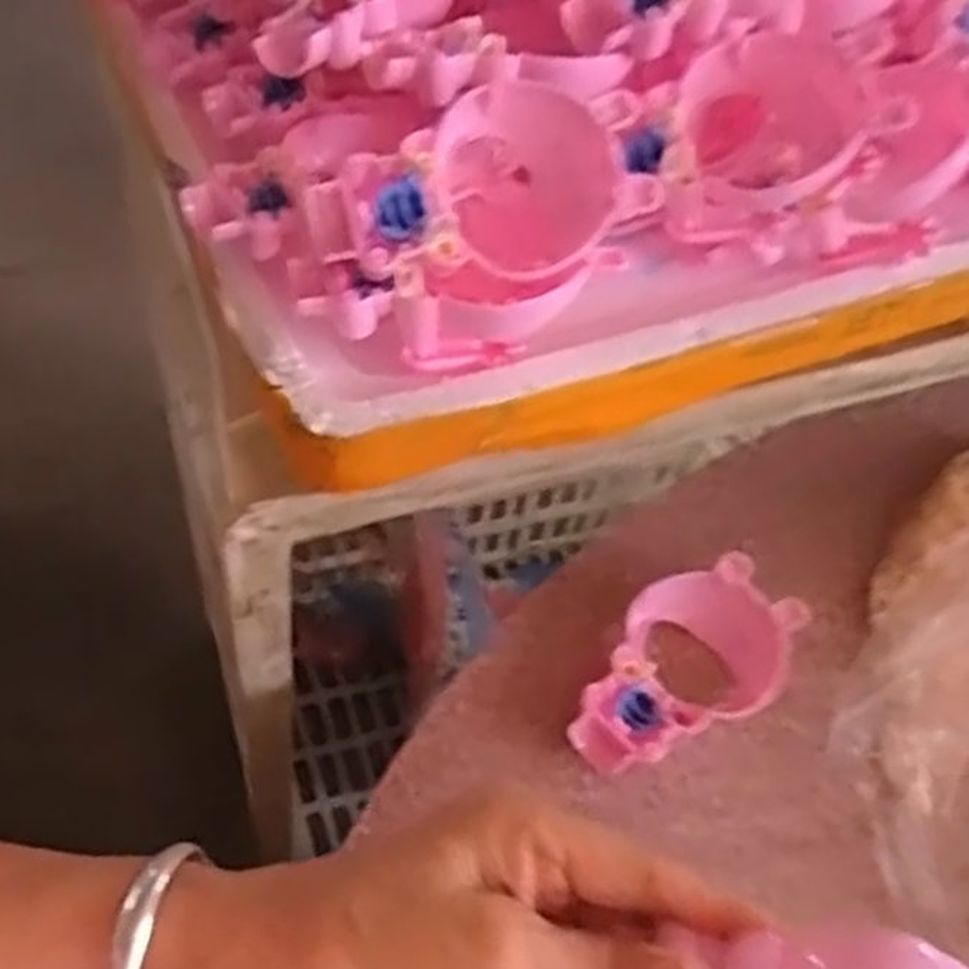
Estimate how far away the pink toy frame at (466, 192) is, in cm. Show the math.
Endpoints: (329, 260), (597, 113)
Actual size ≈ 9.6 cm
Size in pixels = √((597 - 329)² + (260 - 113)²) = 306 px
Focal length ≈ 1060 px
Depth = focal length × actual size / size in pixels = 1060 × 9.6 / 306 = 33.3 cm
